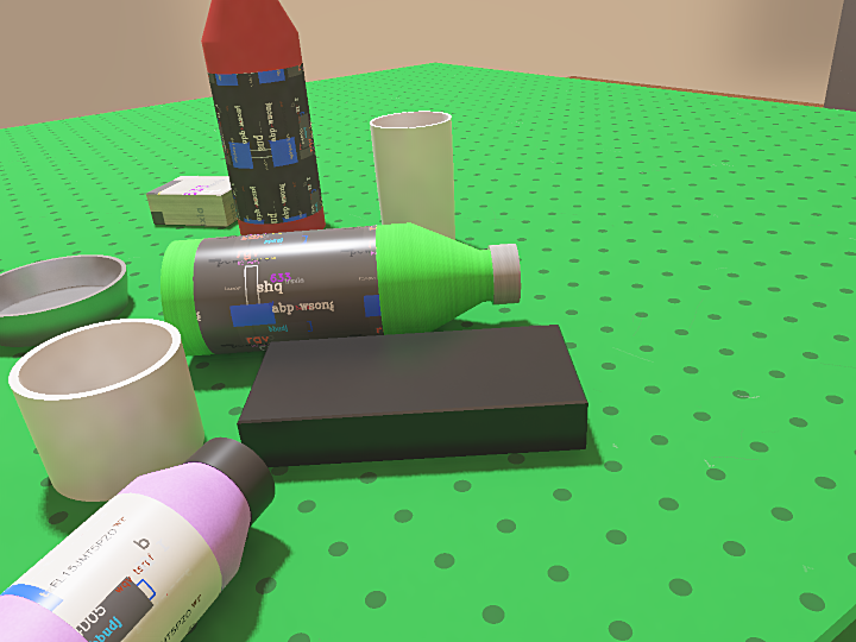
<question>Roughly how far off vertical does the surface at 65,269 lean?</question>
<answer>~11 deg.</answer>
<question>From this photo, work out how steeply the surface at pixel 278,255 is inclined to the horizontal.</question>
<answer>~30 deg.</answer>
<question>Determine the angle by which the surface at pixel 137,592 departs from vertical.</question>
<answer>~39 deg.</answer>
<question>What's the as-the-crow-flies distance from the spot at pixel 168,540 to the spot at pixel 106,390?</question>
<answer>~0.077 m.</answer>
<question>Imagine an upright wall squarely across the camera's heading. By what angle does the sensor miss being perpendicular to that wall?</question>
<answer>~63 deg.</answer>
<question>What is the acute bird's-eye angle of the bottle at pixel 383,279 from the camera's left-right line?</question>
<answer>~2 deg.</answer>
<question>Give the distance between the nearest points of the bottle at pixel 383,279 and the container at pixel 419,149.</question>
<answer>~0.072 m.</answer>
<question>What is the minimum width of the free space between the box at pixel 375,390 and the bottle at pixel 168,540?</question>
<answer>~0.023 m.</answer>
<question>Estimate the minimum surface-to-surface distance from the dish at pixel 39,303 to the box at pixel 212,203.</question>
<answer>~0.111 m.</answer>
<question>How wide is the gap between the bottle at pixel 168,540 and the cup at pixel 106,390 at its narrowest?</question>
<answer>~0.030 m.</answer>
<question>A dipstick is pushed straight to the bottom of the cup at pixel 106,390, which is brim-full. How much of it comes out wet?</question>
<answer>~0.038 m.</answer>
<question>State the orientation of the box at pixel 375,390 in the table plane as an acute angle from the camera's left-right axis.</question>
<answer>~0 deg.</answer>
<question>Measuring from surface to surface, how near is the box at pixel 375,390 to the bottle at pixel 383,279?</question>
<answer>~0.012 m.</answer>
